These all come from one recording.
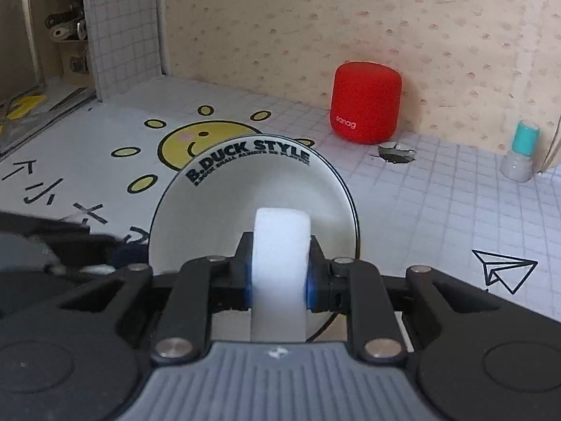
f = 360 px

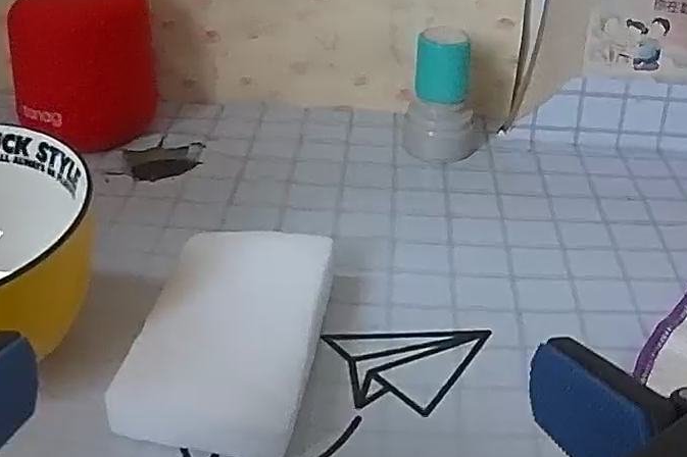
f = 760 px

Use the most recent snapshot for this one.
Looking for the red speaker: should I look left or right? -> Left
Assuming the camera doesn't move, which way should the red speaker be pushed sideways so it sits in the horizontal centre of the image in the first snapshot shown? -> Left
